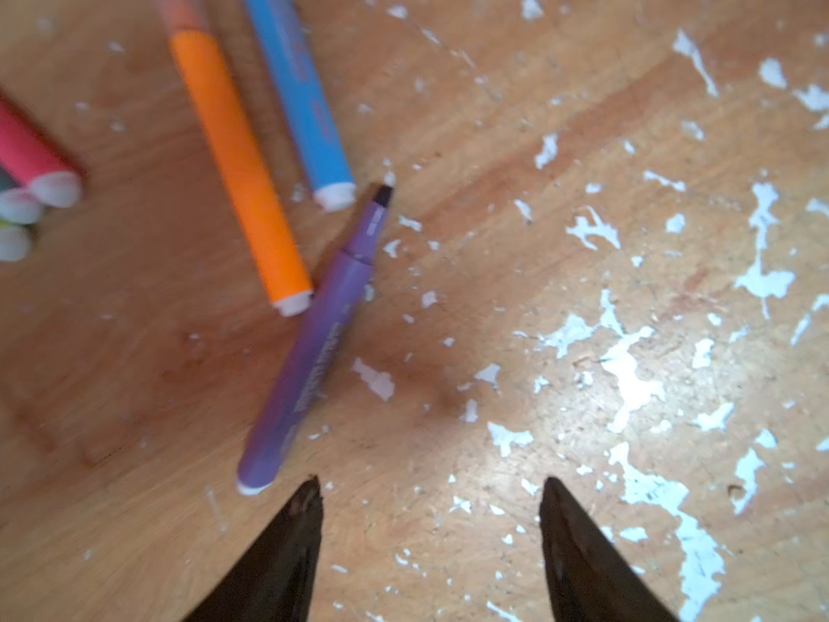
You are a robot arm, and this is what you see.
Q: how far are the fingertips from the orange pen @ (199, 59), in m? 0.154
What's the horizontal offset of the blue pen @ (303, 87) from the tool tip in this view, in m? left by 0.040
The slim purple felt-tip pen @ (341, 290) within 0.039 meters of the fingers' ends? Reply YES or NO. NO.
Homework: given the wrist camera view, must the robot's hand move up or down to point directly at the blue pen @ (303, 87)? up
